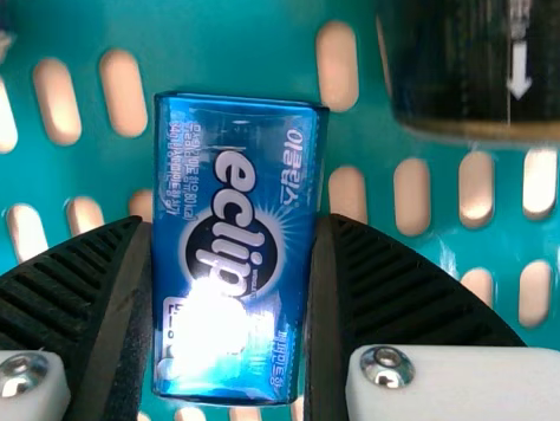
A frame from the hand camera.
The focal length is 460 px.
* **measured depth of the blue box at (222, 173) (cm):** 10.5
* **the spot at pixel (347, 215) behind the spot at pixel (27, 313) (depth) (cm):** 4.5
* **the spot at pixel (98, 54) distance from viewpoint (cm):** 11.5
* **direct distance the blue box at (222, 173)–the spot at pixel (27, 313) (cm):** 4.9
